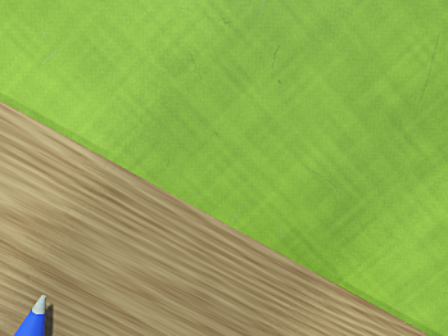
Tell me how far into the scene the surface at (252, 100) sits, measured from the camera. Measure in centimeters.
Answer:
The depth is 15.6 centimeters.
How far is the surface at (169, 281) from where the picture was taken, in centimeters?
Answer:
The surface at (169, 281) sits about 16.6 centimeters away.
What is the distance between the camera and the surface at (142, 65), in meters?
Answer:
The depth is 0.154 meters.
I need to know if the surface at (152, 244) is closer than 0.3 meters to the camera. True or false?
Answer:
True.
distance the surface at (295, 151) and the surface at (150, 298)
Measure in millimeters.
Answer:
Looks like 78 millimeters.
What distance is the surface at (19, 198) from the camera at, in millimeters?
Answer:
The camera is 160 millimeters from the surface at (19, 198).
